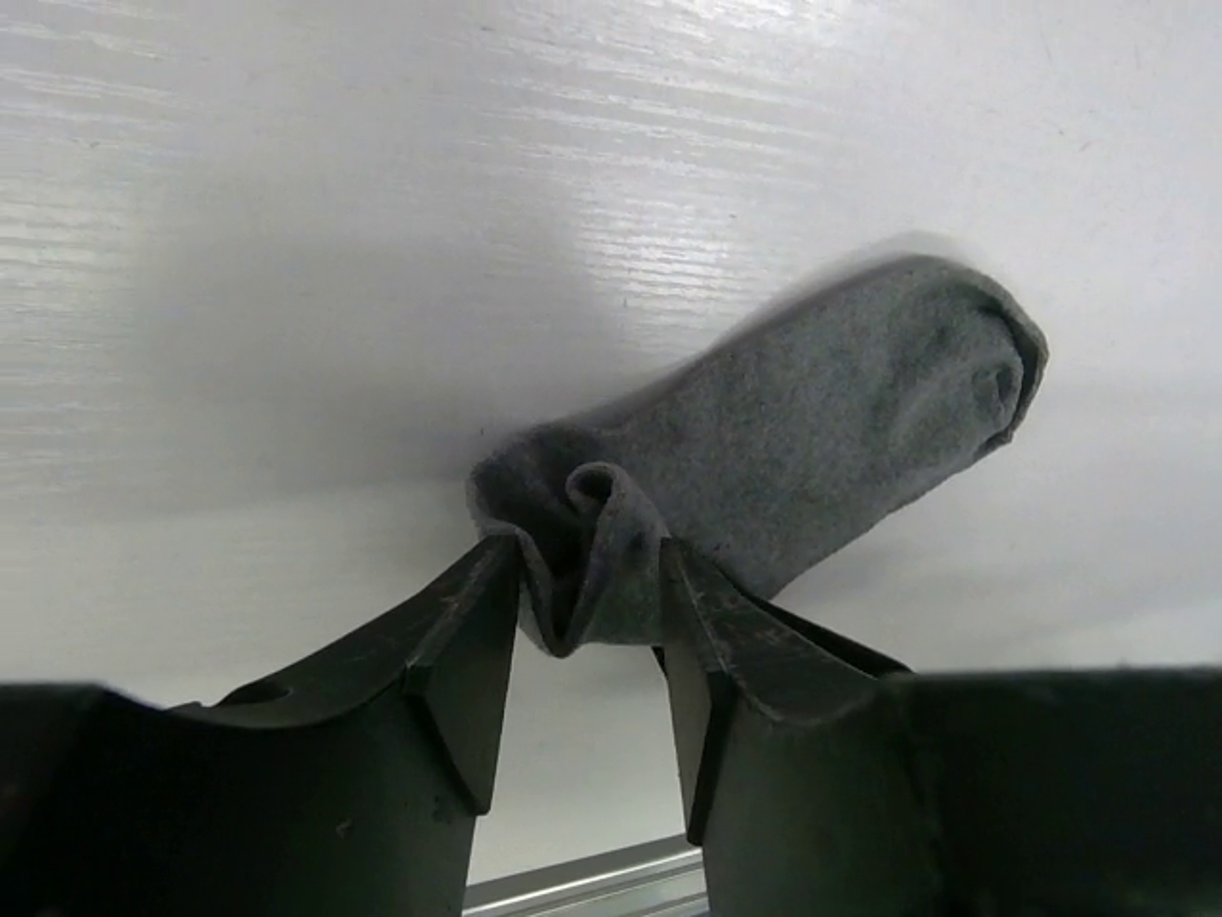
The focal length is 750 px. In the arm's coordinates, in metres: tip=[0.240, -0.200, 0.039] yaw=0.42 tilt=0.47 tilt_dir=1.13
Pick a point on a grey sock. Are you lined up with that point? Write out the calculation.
Grey sock: at (842, 409)
Going straight down, the gripper lands at: (553, 490)
Gap right in the image ≈ 0.076 m
Gap up in the image ≈ 0.004 m
Image right, in the arm's axes = (cos(yaw), sin(yaw)) = (cos(0.42), sin(0.42)) = (0.913, 0.408)
Image up, in the arm's axes = (-sin(yaw), cos(yaw)) = (-0.408, 0.913)
Move = gap right * image right + gap up * image up = 0.076 * (0.913, 0.408) + 0.004 * (-0.408, 0.913) = (0.068, 0.035) m
Target = tip + move = (0.240, -0.200) + (0.068, 0.035) = (0.308, -0.165) m
Length of the move = sqrt(0.068^2 + 0.035^2) = 0.076 m
Lined up (within 0.02 m)? 0.076 >= 0.02, so no
